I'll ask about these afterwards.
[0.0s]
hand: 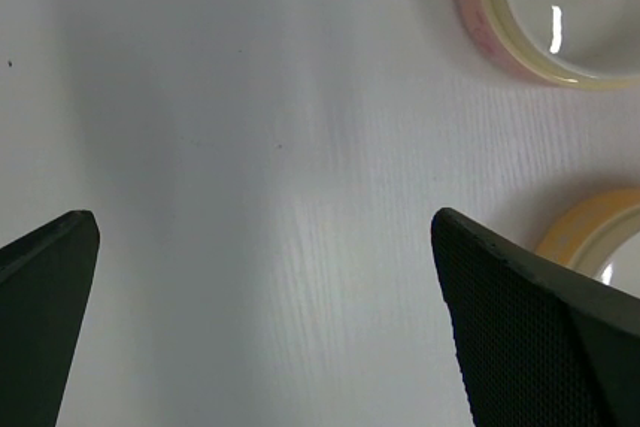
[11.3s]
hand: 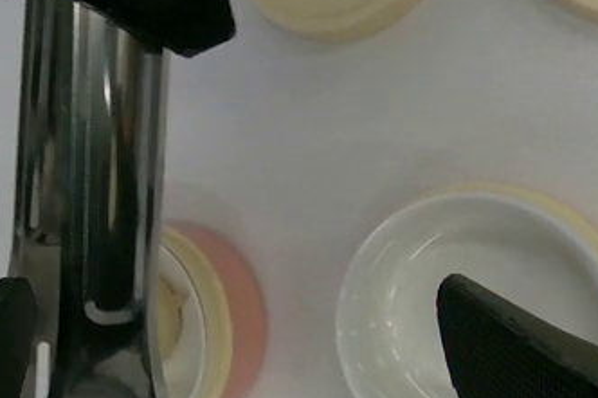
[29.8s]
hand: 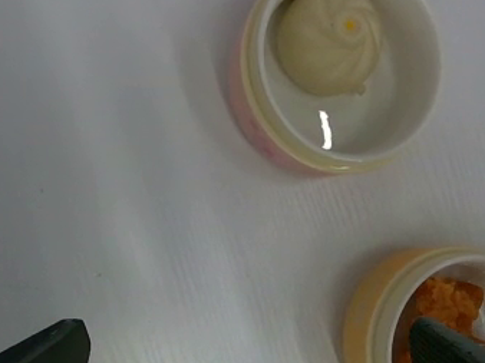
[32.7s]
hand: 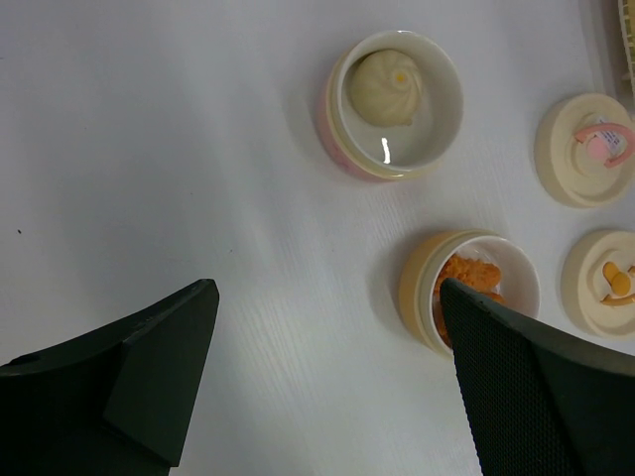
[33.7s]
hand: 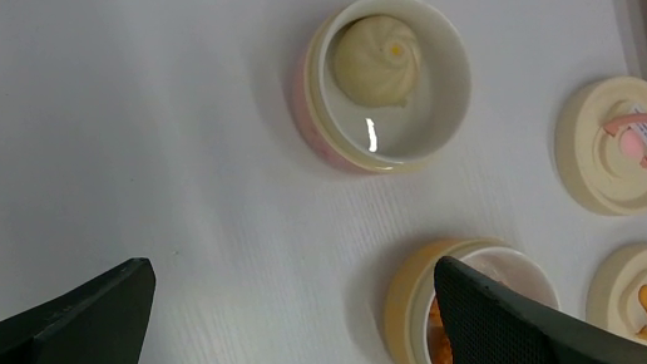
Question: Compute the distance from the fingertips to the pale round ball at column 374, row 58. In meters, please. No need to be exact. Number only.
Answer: 0.20

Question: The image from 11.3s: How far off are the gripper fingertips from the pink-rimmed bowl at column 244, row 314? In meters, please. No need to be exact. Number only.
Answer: 0.21

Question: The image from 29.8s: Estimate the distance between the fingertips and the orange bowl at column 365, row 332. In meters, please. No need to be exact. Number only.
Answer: 0.19

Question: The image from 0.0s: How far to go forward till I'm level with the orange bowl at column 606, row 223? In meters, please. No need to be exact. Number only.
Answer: 0.07

